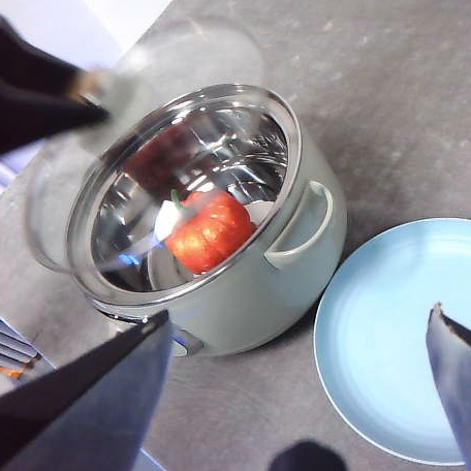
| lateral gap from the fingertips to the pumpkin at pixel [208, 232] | left: 3 inches |
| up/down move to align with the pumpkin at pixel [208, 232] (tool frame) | down: 3 inches |
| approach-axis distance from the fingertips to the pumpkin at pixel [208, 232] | 11 inches |
